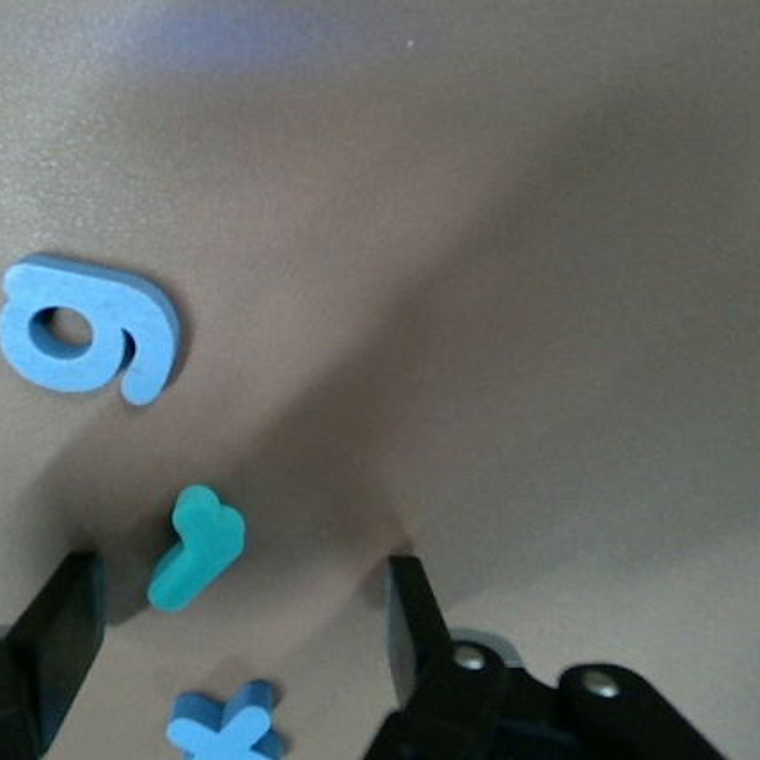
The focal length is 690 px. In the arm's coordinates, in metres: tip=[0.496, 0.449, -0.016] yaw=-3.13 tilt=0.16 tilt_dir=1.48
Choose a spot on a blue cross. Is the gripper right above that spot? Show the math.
Blue cross: pixel (224, 725)
Spot straight below the gripper: (250, 586)
Gap right in the picture ≈ -0.005 m
Gap up in the picture ≈ -0.025 m
Picture right, in the arm's axes = (cos(yaw), sin(yaw)) = (cos(-3.13), sin(-3.13)) = (-1.000, -0.012)
Picture up, in the arm's axes = (-sin(yaw), cos(yaw)) = (0.012, -1.000)
Move = gap right * picture right + gap up * picture up = -0.005 * (-1.000, -0.012) + (-0.025) * (0.012, -1.000) = (0.005, 0.025) m
Target = tip + move = (0.496, 0.449) + (0.005, 0.025) = (0.501, 0.474) m
Length of the move = sqrt(0.005^2 + 0.025^2) = 0.025 m
Lined up (within 0.02 m)? 0.025 >= 0.02, so no
